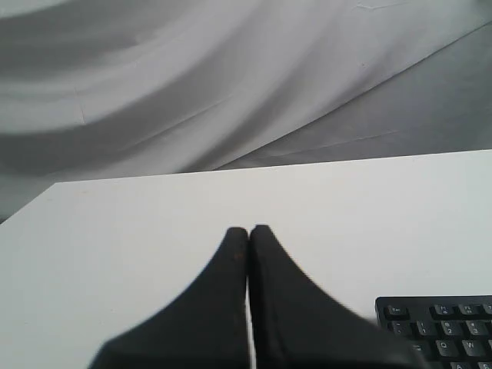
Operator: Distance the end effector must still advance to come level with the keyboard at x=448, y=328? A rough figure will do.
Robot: Roughly 13 cm ahead of the tips.
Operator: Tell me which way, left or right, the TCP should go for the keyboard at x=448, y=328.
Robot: right
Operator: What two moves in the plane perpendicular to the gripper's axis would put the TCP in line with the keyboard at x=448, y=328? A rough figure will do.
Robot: Shift 15 cm right and 14 cm down.
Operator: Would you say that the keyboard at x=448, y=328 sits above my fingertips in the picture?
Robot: No.
